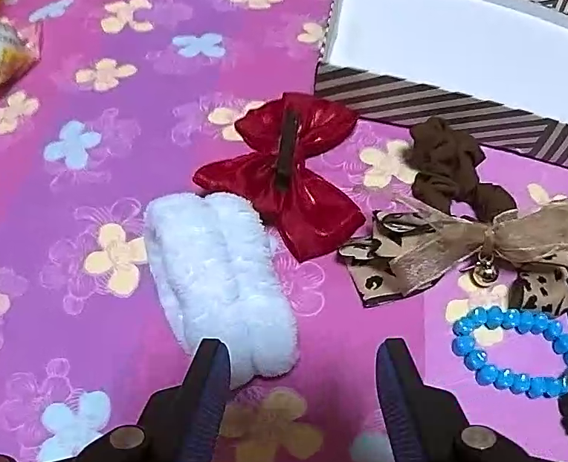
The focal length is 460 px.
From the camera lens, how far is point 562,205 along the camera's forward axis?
0.201 metres

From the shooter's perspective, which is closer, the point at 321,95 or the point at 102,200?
the point at 102,200

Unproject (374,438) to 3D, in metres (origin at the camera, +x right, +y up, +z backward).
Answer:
(0.037, -0.087, -0.176)

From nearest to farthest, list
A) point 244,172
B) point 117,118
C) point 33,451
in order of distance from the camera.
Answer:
1. point 33,451
2. point 244,172
3. point 117,118

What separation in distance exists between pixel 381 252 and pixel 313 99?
11.0 centimetres

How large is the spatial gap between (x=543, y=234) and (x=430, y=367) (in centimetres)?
8.5

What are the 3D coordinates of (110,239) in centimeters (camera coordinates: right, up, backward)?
(-9.0, -0.4, -22.4)

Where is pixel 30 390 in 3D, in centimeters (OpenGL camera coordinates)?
(-11.7, -7.3, -17.8)

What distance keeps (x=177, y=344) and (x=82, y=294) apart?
0.183 ft

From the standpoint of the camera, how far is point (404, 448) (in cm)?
8.4

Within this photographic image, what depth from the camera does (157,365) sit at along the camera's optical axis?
0.623ft

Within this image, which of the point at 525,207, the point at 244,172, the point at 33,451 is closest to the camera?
the point at 33,451

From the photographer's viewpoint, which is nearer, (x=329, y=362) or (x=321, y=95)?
(x=329, y=362)

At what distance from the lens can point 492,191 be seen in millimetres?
231

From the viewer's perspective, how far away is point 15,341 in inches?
7.50

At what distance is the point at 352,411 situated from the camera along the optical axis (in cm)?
18.2

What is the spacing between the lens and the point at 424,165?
0.237 metres

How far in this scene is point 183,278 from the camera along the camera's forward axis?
0.553 ft

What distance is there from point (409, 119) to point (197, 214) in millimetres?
155

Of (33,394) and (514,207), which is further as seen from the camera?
(514,207)

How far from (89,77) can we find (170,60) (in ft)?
0.199

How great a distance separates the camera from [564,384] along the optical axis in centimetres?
18.2

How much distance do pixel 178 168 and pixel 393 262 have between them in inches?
5.12
